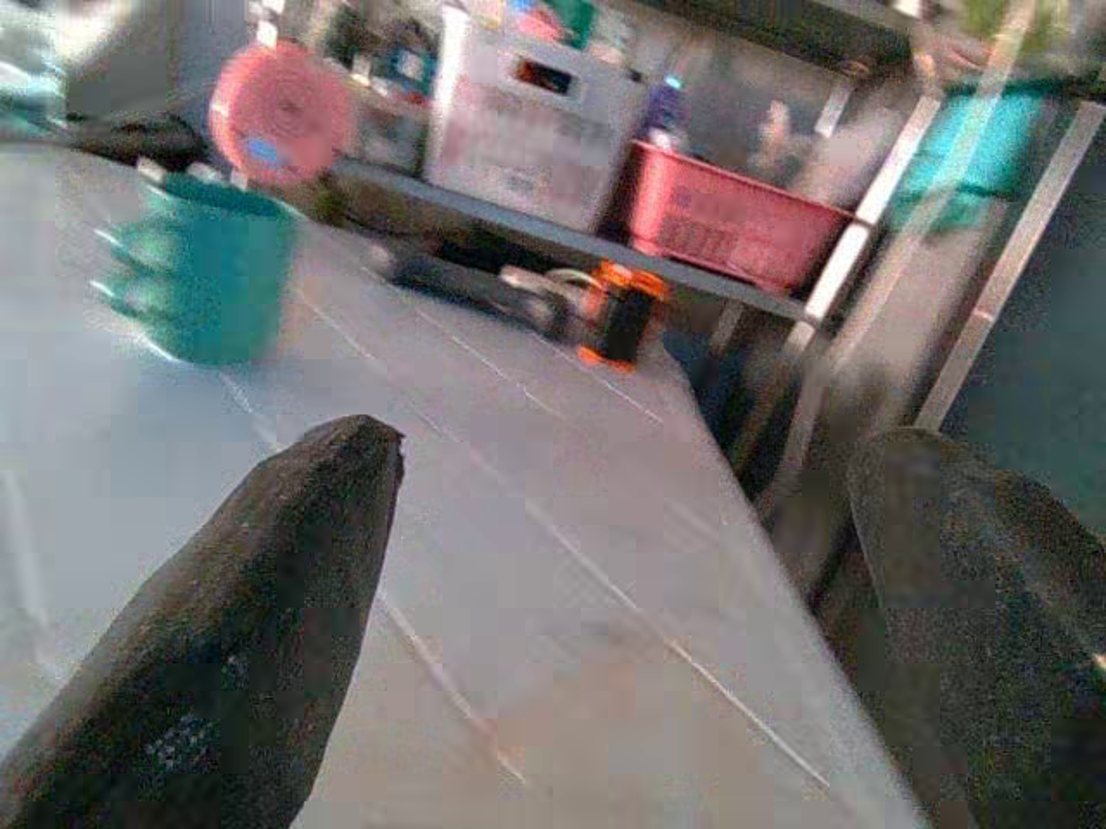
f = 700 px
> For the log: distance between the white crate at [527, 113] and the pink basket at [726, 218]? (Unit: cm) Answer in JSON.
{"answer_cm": 27}
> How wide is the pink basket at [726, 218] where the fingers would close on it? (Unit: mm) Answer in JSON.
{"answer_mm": 119}
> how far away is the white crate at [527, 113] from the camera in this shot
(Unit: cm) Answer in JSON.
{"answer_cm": 82}
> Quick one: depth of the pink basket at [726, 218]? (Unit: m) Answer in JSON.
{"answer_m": 0.87}
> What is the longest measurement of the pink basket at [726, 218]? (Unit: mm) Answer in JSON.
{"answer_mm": 263}
